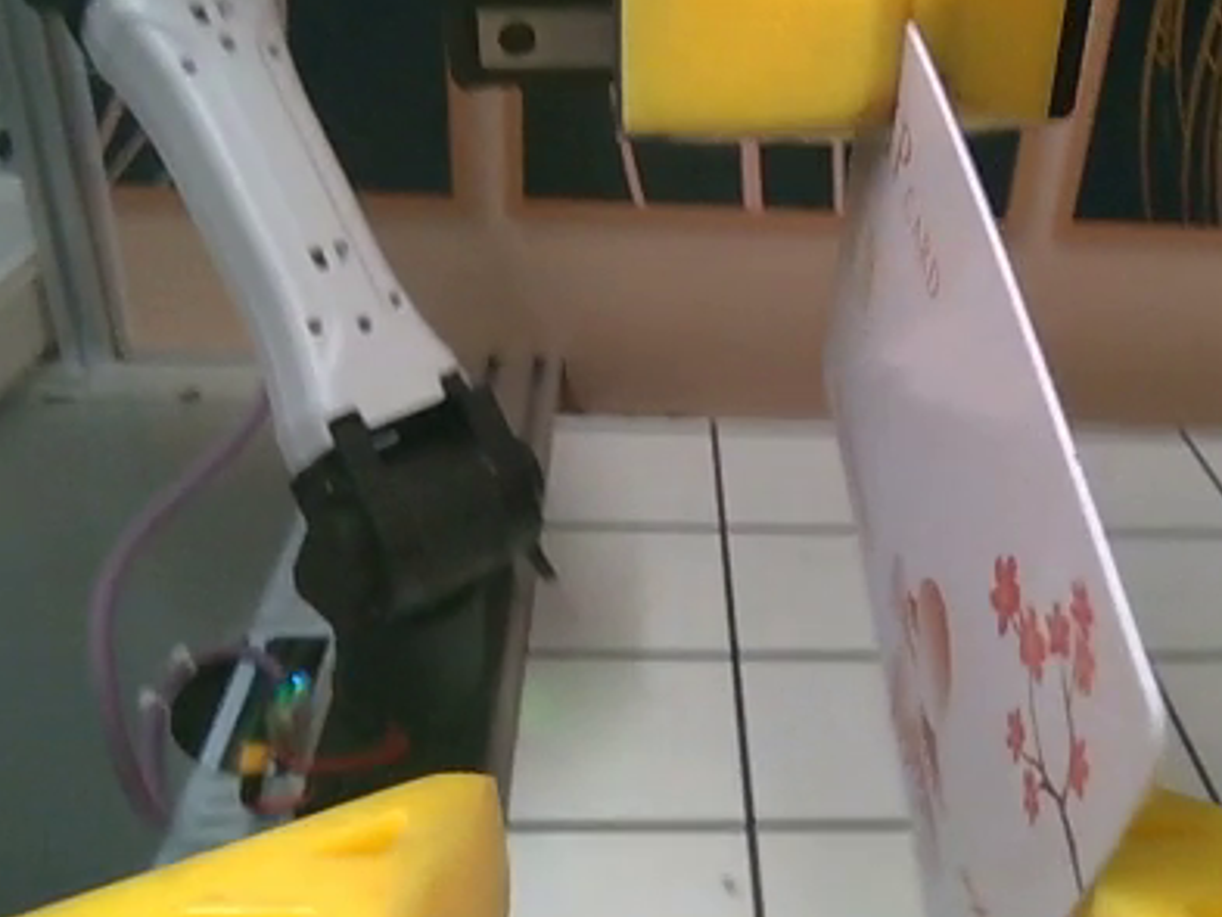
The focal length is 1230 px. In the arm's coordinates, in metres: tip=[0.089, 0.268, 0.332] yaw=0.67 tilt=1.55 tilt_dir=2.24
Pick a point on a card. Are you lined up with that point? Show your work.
Card: at (987, 617)
Where the gripper would land if lowered vertically: below the picture
Gap right in the picture ~ 0.016 m
Gap up in the picture ~ 0.004 m
Picture right, in the arm's axes = (cos(yaw), sin(yaw)) = (cos(0.67), sin(0.67)) = (0.784, 0.621)
Picture up, in the arm's axes = (-sin(yaw), cos(yaw)) = (-0.621, 0.784)
Move = gap right * picture right + gap up * picture up = 0.016 * (0.784, 0.621) + 0.004 * (-0.621, 0.784) = (0.010, 0.013) m
Goal = tip + move = (0.089, 0.268) + (0.010, 0.013) = (0.099, 0.281) m
Distance to move = sqrt(0.010**2 + 0.013**2) = 0.016 m
Lined up (within 0.02 m)? 0.016 < 0.02, so yes
